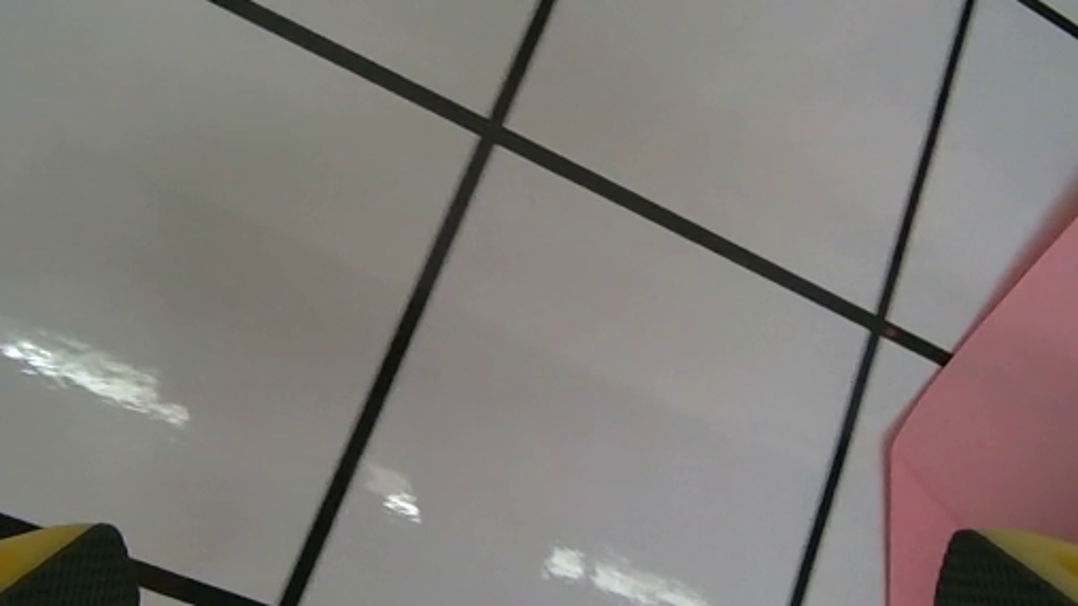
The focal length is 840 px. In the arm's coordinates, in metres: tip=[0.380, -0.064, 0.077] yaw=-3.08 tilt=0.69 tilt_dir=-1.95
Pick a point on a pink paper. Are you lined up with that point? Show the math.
Pink paper: pixel (1059, 426)
Where the gripper would land if lowered straight down: (413, 494)
Gap right in the picture ≈ 0.159 m
Gap up in the picture ≈ 0.010 m
Picture right, in the arm's axes = (cos(yaw), sin(yaw)) = (cos(-3.08), sin(-3.08)) = (-0.998, -0.062)
Picture up, in the arm's axes = (-sin(yaw), cos(yaw)) = (0.062, -0.998)
Move = gap right × picture right + gap up × picture up = 0.159 × (-0.998, -0.062) + 0.010 × (0.062, -0.998) = (-0.158, -0.020) m
Target = tip + move = (0.380, -0.064) + (-0.158, -0.020) = (0.222, -0.084) m
Distance to move = √((-0.158)² + (-0.020)²) = 0.159 m
Lined up (within 0.02 m)? 0.159 ≥ 0.02, so no
